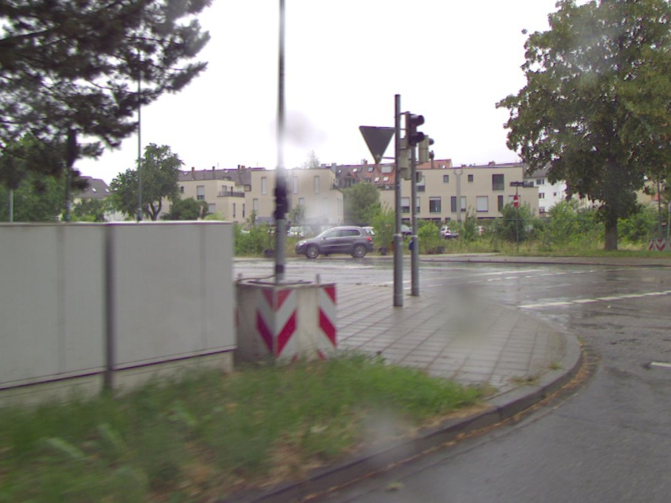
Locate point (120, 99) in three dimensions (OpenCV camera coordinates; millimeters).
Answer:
(-4519, -3063, 13308)

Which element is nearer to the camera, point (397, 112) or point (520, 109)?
point (397, 112)

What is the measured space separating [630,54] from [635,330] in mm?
23471

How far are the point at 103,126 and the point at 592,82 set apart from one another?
2269 cm

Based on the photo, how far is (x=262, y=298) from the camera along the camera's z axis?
5908mm

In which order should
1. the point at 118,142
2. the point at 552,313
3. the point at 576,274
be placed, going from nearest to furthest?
the point at 552,313, the point at 118,142, the point at 576,274

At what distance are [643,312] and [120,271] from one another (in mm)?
8576

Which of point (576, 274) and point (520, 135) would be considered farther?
point (520, 135)

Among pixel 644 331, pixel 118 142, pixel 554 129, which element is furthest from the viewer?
pixel 554 129

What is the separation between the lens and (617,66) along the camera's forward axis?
28.1 m

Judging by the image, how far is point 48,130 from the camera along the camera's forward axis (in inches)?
535

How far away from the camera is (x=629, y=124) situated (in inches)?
1049

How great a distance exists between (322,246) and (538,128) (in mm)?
12432

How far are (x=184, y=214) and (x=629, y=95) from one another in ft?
83.1

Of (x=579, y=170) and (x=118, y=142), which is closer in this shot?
(x=118, y=142)

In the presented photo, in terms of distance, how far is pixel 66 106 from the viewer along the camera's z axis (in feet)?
41.8

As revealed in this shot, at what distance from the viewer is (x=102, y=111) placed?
38.0 ft

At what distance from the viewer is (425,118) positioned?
35.8 ft

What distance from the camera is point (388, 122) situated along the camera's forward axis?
1315 cm

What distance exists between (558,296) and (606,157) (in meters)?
19.1

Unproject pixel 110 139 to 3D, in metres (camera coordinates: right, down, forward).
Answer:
(-4.18, -2.00, 11.78)

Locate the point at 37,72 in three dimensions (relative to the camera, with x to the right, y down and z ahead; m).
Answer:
(-5.63, -3.25, 11.85)

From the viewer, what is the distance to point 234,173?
582cm
